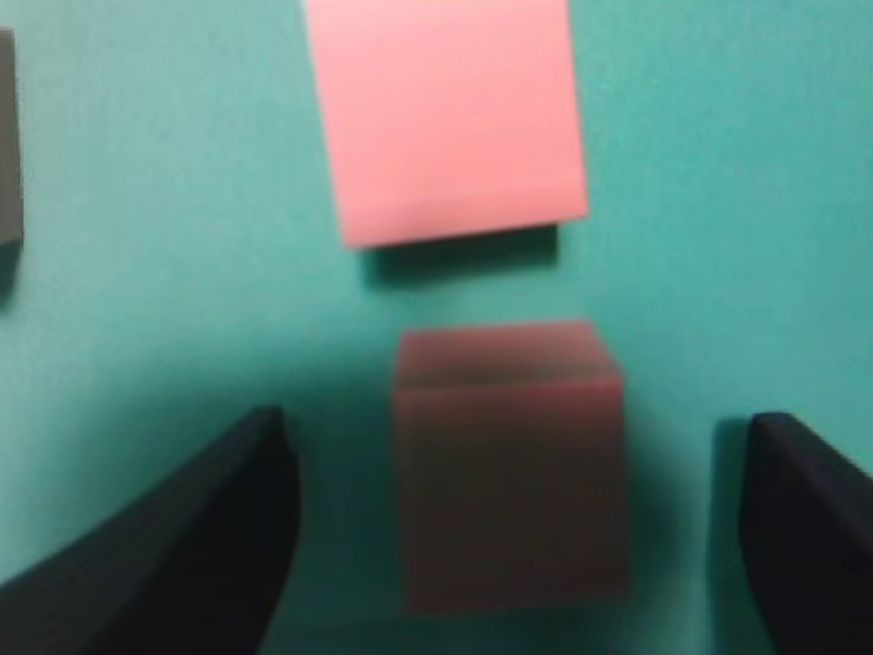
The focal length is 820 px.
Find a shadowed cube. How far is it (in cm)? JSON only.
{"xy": [512, 462], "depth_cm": 10.3}
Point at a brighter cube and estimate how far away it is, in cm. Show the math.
Pixel: (445, 104)
Endpoints: (324, 122), (576, 93)
Span in the image = sqrt((576 - 324)^2 + (122 - 93)^2) = 254 px
Actual span ≈ 3.0 cm
Depth = focal length * actual span / span in the image = 820 * 3.0 / 254 = 9.7 cm
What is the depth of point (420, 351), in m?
0.119
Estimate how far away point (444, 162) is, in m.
0.097
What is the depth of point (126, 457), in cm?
12.9
